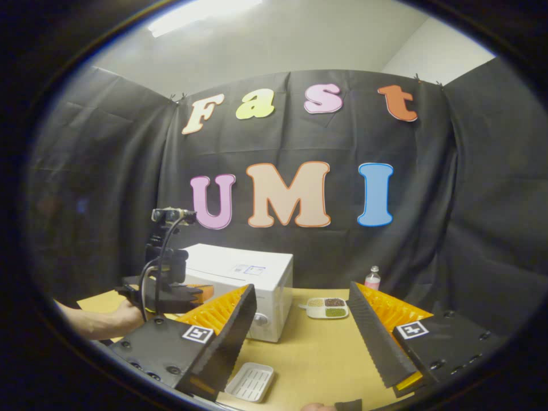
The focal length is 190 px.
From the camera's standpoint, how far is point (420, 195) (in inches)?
25.15

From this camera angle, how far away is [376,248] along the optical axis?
70.4cm

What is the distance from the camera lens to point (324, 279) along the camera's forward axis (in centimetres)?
75.6

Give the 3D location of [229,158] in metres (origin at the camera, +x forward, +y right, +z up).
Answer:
(0.875, -0.227, 0.262)

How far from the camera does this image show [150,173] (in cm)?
95.6

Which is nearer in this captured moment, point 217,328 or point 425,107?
point 217,328

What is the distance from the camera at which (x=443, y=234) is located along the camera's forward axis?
1.978 ft

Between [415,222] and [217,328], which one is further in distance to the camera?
[415,222]

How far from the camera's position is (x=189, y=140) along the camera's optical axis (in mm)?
948

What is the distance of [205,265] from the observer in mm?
503

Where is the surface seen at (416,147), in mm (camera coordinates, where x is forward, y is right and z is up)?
(648, 682, 334)

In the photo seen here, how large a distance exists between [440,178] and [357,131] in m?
0.510

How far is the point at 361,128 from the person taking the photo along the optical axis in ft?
2.353

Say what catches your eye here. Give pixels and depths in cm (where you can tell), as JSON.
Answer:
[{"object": "bottle", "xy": [373, 278], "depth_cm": 56.9}, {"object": "microwave", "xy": [262, 279], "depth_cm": 42.6}, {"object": "yellow tabletop", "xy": [311, 354]}, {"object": "white ridged tray", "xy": [250, 381]}]

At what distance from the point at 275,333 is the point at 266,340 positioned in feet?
0.173

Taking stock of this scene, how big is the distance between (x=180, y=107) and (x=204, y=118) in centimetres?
34.6

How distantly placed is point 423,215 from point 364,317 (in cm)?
84.0
